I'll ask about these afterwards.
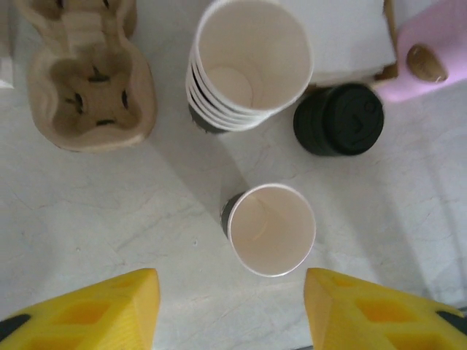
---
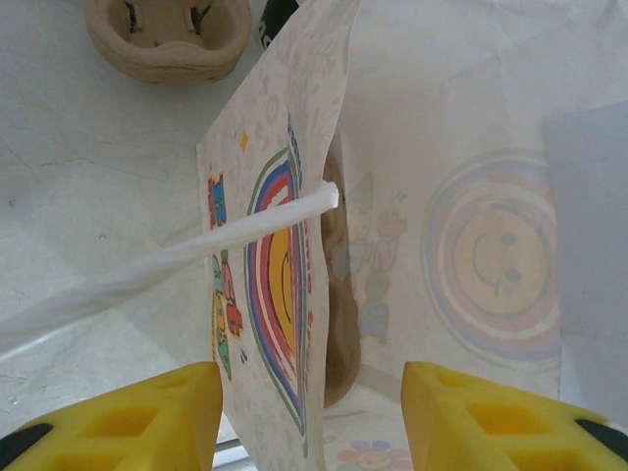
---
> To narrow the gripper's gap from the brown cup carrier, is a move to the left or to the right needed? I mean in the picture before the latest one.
left
